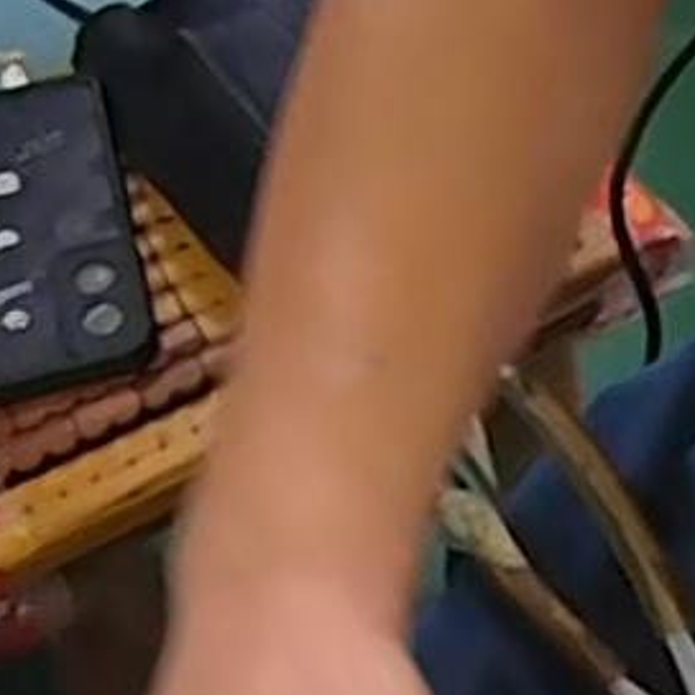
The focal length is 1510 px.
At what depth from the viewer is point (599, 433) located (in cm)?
47.3

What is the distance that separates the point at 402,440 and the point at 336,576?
35mm

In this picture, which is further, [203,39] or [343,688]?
[203,39]

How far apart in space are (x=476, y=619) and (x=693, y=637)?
0.06 meters

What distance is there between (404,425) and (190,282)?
1.112 feet

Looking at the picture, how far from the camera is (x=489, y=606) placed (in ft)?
1.43

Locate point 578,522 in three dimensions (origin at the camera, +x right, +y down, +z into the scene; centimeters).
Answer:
(7.0, 5.3, 46.0)

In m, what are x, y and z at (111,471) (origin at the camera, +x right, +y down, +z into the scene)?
(-0.092, 0.048, 0.598)

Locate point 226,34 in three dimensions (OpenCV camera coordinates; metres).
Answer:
(-0.050, -0.129, 0.618)

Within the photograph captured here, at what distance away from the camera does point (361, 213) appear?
0.35m

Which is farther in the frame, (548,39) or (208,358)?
(208,358)

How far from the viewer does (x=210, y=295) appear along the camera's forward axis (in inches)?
25.24

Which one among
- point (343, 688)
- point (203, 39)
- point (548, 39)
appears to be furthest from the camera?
point (203, 39)

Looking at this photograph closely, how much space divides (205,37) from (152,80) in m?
0.04

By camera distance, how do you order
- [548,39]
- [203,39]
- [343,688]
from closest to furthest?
[343,688] < [548,39] < [203,39]

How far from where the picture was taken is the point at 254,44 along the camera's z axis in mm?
606

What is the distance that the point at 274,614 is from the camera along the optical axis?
294 millimetres

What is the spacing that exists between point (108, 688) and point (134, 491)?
17.2cm

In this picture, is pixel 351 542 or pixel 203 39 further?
pixel 203 39

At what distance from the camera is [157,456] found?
0.60m

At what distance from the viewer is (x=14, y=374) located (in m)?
0.60

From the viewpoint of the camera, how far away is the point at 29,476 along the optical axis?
597 millimetres

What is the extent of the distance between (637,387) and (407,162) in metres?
0.15
